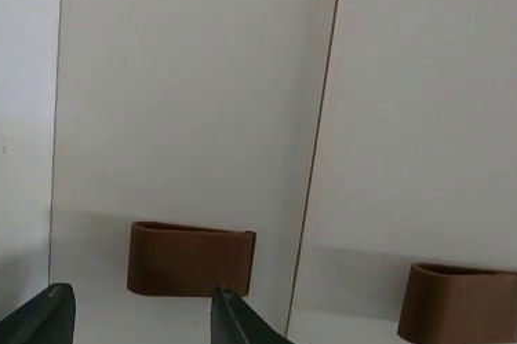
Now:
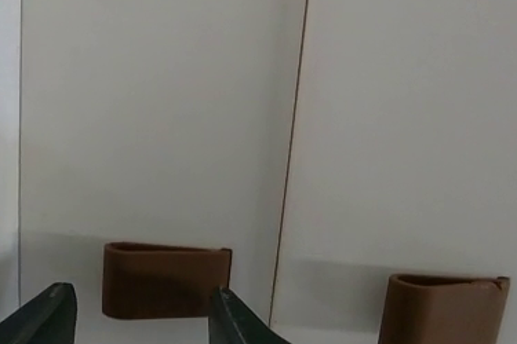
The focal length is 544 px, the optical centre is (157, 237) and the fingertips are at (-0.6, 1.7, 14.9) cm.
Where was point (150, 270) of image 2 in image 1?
[175, 249]
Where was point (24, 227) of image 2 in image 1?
[56, 203]
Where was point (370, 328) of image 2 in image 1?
[390, 315]
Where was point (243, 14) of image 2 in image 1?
[273, 5]
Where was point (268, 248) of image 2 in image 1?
[291, 235]
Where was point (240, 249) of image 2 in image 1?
[264, 233]
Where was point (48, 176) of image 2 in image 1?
[79, 155]
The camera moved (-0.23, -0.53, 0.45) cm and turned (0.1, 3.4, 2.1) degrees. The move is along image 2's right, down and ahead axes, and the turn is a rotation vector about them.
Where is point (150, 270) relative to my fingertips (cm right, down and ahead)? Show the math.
Same point in image 1: (175, 249)
Lens distortion: small
Corrected for the turn = (175, 249) rotated by (-0.1, -3.4, -2.1) degrees = (143, 250)
Parallax in y = 250 − 270 = -20 px
Pixels from centre = 250 − 237 = 13 px
Depth = (focal length × move down − pixels from centre × move ahead) / parallax = (544 × (-0.53) − 13 × 0.45) / (-20) = (-288.32 − 5.85) / (-20) = -294.17 / (-20) = 14.7 cm
Right of the camera = (x − centre x) × depth / focal length = (150 − 157) × 14.7 / 544 = -0.2 cm
Down from the camera = (y − centre y) × depth / focal length = (270 − 237) × 14.7 / 544 = 0.9 cm
Offset = (right, down, depth) − fingertips = (-0.2, 0.9, 14.7) − (-0.6, 1.7, 14.9) = (0.4, -0.8, -0.2) cm
Would closing now pinch that exact spot? yes
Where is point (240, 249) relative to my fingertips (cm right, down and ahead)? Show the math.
Same point in image 1: (264, 233)
Lens distortion: small
Corrected for the turn = (264, 233) rotated by (-0.1, -3.4, -2.1) degrees = (231, 231)
Parallax in y = 231 − 249 = -18 px
Pixels from centre = 231 − 237 = -6 px
Depth = (focal length × move down − pixels from centre × move ahead) / parallax = (544 × (-0.53) − (-6) × 0.45) / (-18) = (-288.32 − (-2.7)) / (-18) = -285.62 / (-18) = 15.9 cm
Right of the camera = (x − centre x) × depth / focal length = (240 − 157) × 15.9 / 544 = 2.4 cm
Down from the camera = (y − centre y) × depth / focal length = (249 − 237) × 15.9 / 544 = 0.4 cm
Offset = (right, down, depth) − fingertips = (2.4, 0.4, 15.9) − (-0.6, 1.7, 14.9) = (3.0, -1.3, 1.0) cm
Would closing now pinch that exact spot? no
